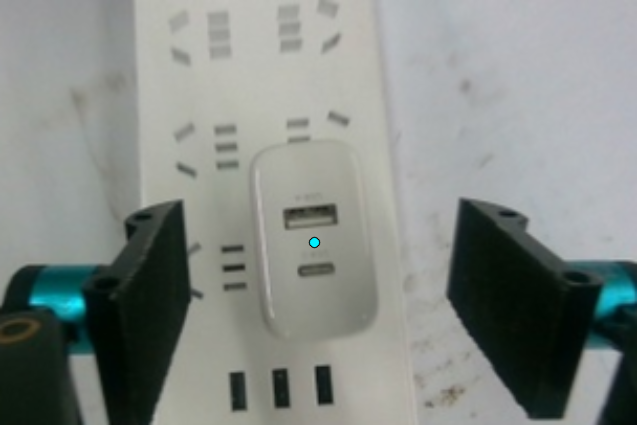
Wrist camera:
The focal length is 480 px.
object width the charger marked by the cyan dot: 36 millimeters
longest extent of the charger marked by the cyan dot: 67 millimeters
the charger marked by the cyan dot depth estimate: 160 millimeters
